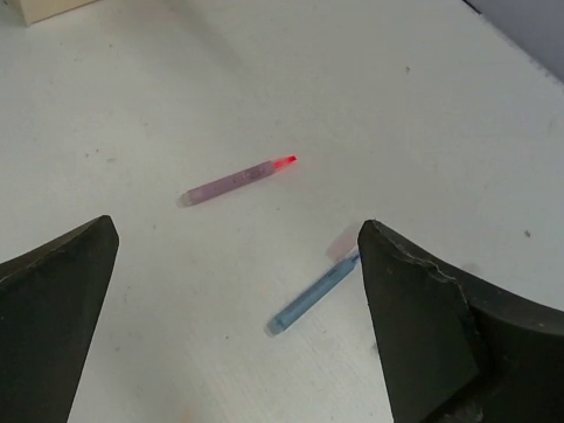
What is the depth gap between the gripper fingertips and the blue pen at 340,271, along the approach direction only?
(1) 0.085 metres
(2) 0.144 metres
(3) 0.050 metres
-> 1
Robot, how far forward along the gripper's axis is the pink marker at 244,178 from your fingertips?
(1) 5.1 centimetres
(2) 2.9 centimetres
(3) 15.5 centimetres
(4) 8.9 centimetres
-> 3
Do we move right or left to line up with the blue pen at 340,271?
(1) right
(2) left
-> 1
